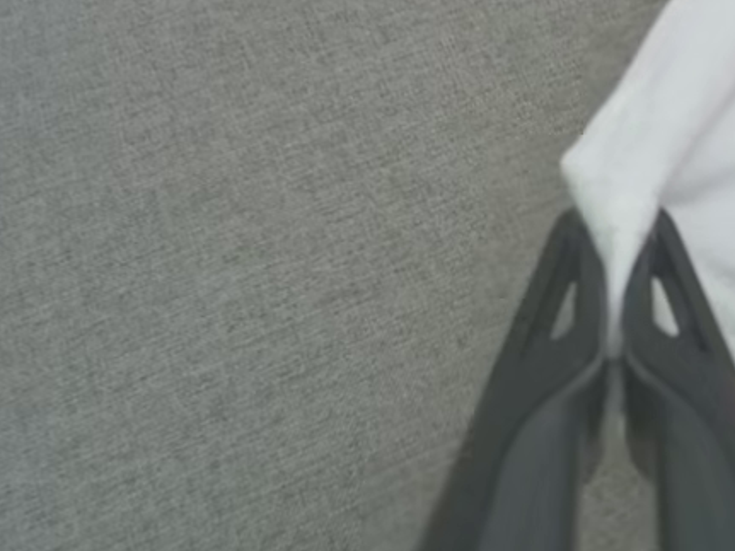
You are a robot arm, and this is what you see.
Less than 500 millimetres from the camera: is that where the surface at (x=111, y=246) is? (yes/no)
Yes
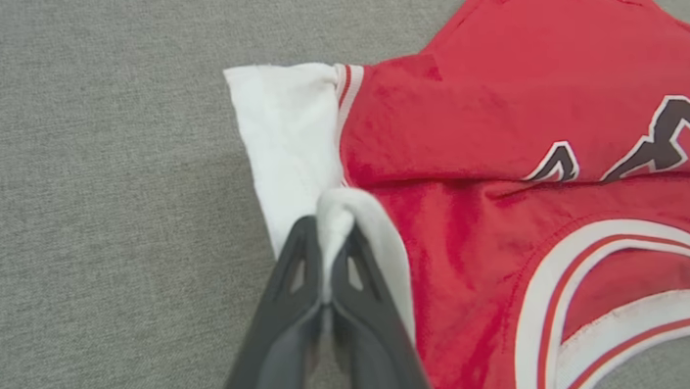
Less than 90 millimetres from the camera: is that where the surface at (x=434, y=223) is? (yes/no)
No
